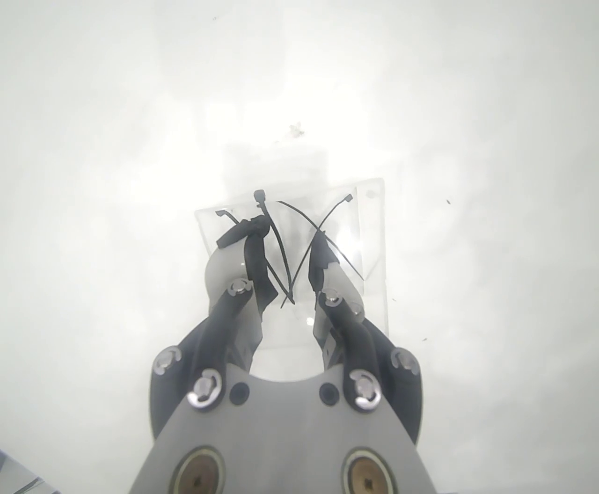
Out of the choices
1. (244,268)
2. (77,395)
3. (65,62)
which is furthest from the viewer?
(77,395)

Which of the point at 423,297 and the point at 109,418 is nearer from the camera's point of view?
the point at 423,297

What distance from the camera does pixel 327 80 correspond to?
4.77 inches

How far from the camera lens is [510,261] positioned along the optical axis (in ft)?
0.481

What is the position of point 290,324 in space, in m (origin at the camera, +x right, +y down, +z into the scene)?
(0.002, 0.068, 0.179)

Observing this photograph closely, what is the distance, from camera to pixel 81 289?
0.610 ft

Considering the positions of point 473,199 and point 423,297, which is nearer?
point 473,199

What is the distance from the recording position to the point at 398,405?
0.198 ft

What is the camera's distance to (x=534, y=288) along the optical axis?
15.1cm

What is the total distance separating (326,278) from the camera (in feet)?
0.353

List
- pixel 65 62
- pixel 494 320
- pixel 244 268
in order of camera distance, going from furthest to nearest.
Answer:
1. pixel 494 320
2. pixel 65 62
3. pixel 244 268

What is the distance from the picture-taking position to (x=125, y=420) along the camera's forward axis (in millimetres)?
237

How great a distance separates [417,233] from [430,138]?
60 mm

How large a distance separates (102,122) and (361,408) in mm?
208

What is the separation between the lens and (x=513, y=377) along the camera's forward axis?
177mm

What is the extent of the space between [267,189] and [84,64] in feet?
0.445

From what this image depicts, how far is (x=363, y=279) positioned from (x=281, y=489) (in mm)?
133

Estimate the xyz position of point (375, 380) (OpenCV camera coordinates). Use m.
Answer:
(0.025, 0.039, 0.059)

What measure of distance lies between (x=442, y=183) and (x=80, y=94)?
0.791 ft

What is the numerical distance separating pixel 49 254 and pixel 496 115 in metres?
0.338

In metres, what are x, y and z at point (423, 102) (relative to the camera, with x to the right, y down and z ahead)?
(0.079, -0.083, 0.121)

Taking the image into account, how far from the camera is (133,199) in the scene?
15.4cm

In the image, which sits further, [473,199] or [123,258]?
[123,258]
